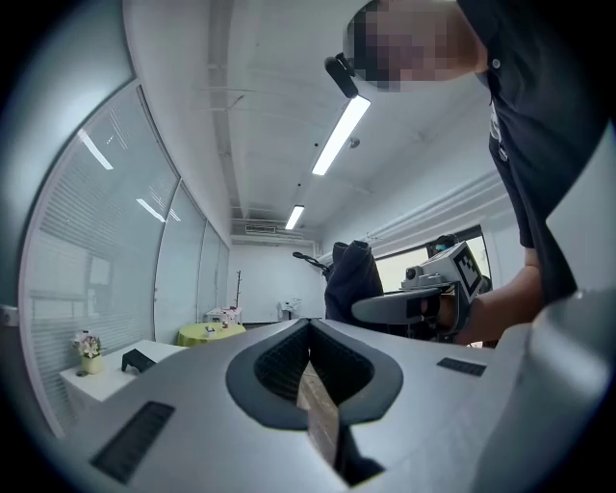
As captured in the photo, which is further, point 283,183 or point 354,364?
point 283,183

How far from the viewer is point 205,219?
7.000ft

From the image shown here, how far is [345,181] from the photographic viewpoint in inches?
106.50

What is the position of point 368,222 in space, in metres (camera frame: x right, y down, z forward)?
(1.246, -0.513, 2.862)

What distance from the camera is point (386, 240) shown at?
2.511 m

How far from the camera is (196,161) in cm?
147.8

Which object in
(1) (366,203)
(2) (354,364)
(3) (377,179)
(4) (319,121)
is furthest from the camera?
(1) (366,203)

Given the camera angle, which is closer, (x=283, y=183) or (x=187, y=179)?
(x=187, y=179)

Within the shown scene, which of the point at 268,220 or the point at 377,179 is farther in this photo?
the point at 268,220

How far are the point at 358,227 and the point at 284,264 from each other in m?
2.471

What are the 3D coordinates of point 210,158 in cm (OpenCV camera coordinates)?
(-155.9, -143.4, 186.9)

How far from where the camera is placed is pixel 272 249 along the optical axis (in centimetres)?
448.8

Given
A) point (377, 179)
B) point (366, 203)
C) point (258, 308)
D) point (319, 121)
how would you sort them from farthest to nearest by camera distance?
point (258, 308) > point (366, 203) > point (377, 179) > point (319, 121)

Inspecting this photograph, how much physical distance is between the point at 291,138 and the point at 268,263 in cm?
334.1

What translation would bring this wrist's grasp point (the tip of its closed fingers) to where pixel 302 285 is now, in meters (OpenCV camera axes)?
(-0.162, 1.114, 4.303)

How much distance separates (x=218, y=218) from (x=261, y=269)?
1.996 meters

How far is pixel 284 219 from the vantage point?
4313 mm

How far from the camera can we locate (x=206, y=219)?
2170 millimetres

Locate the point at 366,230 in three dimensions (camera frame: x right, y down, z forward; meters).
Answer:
(1.218, -0.357, 2.906)

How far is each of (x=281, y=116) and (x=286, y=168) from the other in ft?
3.617

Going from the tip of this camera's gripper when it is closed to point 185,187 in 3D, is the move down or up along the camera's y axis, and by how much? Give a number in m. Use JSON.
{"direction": "up", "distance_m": 0.777}

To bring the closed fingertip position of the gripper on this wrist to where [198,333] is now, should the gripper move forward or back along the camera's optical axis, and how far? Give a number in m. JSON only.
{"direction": "forward", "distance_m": 1.110}

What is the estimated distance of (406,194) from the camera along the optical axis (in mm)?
2065

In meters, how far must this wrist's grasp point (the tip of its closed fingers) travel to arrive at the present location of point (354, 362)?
0.051

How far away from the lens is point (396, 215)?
2.264 m

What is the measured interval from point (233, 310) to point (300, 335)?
3.128 meters

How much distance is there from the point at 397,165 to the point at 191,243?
11.640ft
